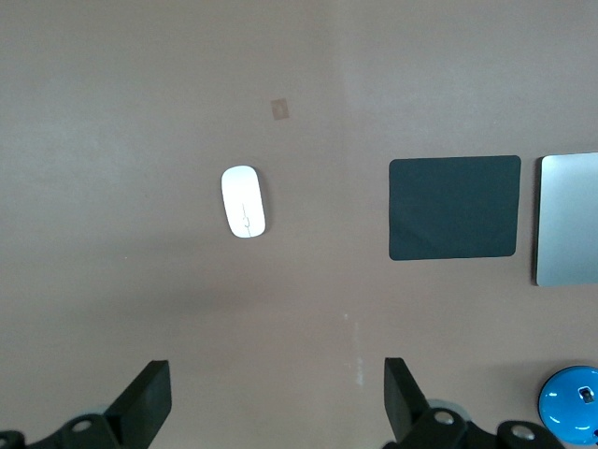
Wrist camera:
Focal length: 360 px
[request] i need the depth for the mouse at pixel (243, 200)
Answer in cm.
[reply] 57.0 centimetres
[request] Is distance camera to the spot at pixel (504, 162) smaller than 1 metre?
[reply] yep
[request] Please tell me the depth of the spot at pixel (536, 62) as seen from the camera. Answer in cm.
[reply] 53.8 centimetres
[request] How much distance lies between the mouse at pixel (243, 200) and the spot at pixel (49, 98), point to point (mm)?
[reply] 334 millimetres
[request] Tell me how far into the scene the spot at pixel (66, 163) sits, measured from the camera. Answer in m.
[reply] 0.570 metres
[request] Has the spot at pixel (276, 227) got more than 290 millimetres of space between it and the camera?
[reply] yep
